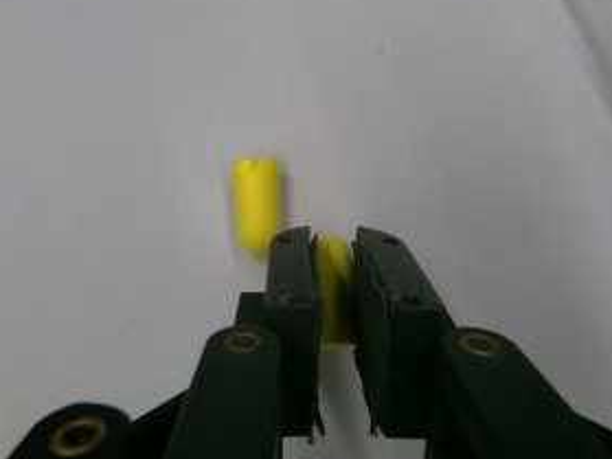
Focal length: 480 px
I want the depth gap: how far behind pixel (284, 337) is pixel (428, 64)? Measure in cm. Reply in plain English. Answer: Pixel (428, 64) sits deeper in the scene than pixel (284, 337), by 6.8 centimetres.
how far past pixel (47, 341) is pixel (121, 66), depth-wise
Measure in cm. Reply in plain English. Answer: The extra depth of pixel (121, 66) over pixel (47, 341) is 2.2 centimetres.
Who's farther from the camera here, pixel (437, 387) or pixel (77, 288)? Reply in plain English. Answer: Of the two, pixel (437, 387) and pixel (77, 288), the farther is pixel (77, 288).
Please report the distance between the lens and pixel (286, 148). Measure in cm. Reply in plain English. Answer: From the viewpoint of this photo, pixel (286, 148) is 13.3 centimetres away.
